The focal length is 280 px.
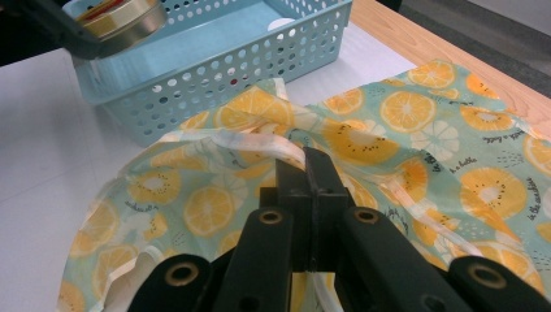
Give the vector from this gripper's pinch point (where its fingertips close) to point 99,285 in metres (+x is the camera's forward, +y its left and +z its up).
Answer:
(0.105, 0.145, -0.094)

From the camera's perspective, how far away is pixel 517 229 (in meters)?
0.231

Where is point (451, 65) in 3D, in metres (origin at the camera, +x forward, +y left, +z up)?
(0.346, -0.218, 0.111)

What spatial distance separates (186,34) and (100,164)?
233 mm

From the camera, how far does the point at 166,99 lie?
10.87 inches

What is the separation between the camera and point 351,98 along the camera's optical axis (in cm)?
32.4

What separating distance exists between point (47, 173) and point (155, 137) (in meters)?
0.123

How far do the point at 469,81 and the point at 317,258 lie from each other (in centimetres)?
34.7

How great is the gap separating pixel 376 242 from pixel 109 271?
0.231 m

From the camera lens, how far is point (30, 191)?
11.49 inches

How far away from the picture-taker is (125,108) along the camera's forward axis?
25.6 centimetres

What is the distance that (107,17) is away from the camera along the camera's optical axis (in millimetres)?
178

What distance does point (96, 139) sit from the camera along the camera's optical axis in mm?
326

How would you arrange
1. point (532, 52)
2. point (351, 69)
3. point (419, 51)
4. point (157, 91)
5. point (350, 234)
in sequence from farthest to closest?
point (532, 52), point (419, 51), point (351, 69), point (157, 91), point (350, 234)

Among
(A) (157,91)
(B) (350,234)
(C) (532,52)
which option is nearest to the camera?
(B) (350,234)

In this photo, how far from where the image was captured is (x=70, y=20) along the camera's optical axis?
0.174m

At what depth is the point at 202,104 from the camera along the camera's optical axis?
0.304 meters

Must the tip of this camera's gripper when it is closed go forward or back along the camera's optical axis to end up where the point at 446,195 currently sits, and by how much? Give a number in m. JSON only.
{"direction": "forward", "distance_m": 0.121}

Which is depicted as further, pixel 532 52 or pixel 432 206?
pixel 532 52

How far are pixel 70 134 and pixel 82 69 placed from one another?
0.350 ft

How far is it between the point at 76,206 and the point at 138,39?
7.36 inches

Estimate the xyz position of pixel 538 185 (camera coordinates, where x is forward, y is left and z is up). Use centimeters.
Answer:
(24.2, -22.8, -2.6)

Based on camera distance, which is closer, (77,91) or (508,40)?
(77,91)

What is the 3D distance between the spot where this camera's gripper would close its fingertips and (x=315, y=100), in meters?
0.235

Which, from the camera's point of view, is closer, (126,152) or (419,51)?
(126,152)

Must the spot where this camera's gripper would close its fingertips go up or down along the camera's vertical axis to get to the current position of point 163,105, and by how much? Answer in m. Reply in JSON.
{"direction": "up", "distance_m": 0.055}

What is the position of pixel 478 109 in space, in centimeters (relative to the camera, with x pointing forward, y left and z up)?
(29.3, -21.3, 4.8)
